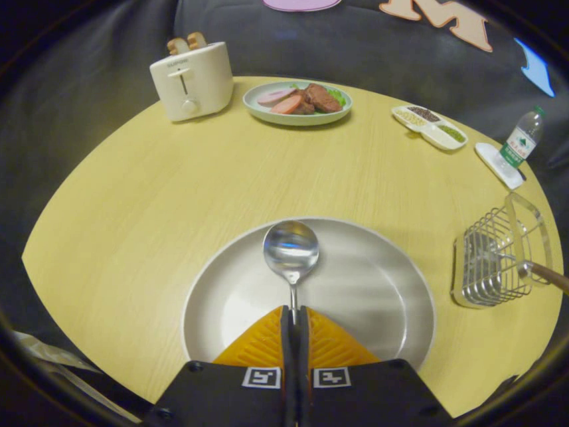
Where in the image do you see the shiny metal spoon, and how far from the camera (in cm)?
(291, 250), 18.1 cm

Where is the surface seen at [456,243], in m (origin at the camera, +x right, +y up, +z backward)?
(0.207, -0.039, -0.201)

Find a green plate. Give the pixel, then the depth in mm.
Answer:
[297,115], 346 mm

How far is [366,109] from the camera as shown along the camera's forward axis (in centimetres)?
40.7

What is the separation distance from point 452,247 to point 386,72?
1.861ft

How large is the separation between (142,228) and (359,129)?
1.282 feet

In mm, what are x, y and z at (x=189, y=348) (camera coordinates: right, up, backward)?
(-79, -122, -131)

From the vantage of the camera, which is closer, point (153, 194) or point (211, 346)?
point (211, 346)

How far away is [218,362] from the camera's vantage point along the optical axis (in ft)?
0.233

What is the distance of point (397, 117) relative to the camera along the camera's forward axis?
1.216 ft

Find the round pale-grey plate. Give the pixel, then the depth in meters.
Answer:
(399, 295), 0.171 meters

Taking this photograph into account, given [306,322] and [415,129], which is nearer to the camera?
[306,322]

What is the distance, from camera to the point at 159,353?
148 mm

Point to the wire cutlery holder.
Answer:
(495, 261)

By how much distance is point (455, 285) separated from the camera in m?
0.167

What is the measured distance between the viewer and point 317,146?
0.318m

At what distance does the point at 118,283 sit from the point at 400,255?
31.6 centimetres

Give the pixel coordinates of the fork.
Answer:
[558,280]

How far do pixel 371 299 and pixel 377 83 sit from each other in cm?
64.6

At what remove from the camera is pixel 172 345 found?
155 millimetres

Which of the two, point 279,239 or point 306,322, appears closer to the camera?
point 306,322

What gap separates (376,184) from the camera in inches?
10.56
